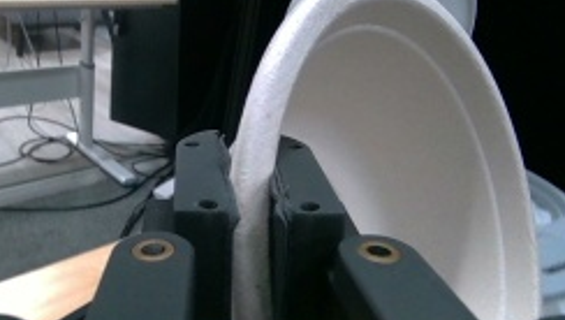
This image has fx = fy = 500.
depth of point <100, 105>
Looks like 250 cm.
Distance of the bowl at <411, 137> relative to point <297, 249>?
approx 13 cm
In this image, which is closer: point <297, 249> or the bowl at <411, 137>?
It looks like point <297, 249> is nearer.
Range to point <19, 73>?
178 cm from the camera.
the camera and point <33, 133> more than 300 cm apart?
no
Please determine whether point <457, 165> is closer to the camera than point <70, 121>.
yes
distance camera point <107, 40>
Close to 287 cm.
